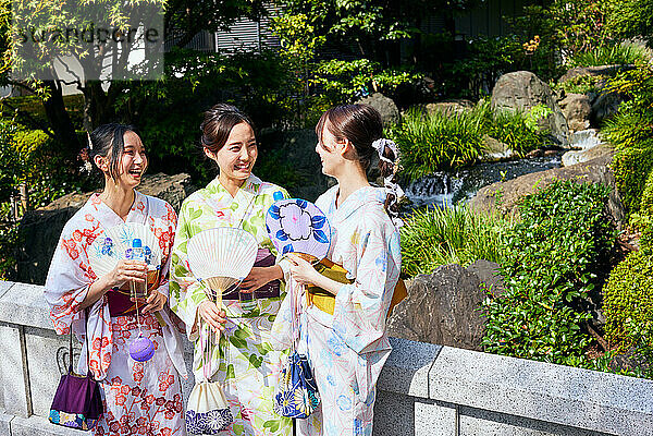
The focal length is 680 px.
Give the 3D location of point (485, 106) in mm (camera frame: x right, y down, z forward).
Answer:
(3195, -2236, 13531)

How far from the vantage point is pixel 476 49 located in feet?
53.4

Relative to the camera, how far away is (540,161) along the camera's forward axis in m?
11.9

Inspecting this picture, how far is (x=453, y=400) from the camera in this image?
2732 mm

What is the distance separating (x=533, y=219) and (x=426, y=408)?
329 centimetres

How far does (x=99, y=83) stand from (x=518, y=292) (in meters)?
6.06

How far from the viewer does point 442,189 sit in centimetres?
1140

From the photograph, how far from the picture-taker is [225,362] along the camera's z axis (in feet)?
9.64

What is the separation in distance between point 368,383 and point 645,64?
9.31 meters

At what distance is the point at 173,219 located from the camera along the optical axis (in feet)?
10.3

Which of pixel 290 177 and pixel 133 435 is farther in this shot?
pixel 290 177

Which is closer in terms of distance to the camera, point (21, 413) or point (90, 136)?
point (90, 136)

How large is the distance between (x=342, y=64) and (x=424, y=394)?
39.5 ft

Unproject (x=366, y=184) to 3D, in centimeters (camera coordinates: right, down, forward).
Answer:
(16, -13, 274)

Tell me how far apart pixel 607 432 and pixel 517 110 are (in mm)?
11247

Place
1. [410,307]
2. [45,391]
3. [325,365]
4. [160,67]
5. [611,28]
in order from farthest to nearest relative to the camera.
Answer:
[611,28]
[160,67]
[410,307]
[45,391]
[325,365]

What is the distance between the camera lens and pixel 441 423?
280cm

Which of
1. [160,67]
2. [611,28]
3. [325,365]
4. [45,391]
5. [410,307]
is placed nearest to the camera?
[325,365]

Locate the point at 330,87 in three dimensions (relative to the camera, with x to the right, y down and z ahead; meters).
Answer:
(0.08, -2.74, 14.23)

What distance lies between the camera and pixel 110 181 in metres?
3.01

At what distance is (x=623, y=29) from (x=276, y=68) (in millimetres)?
5078

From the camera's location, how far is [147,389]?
9.98ft

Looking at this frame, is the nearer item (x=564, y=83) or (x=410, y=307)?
(x=410, y=307)
